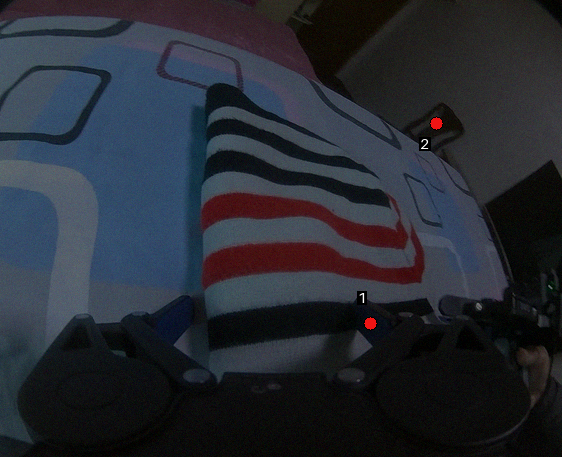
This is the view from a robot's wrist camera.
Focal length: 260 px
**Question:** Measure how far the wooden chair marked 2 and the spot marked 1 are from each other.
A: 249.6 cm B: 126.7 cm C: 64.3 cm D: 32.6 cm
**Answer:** A

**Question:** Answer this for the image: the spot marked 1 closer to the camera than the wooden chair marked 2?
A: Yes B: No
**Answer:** A

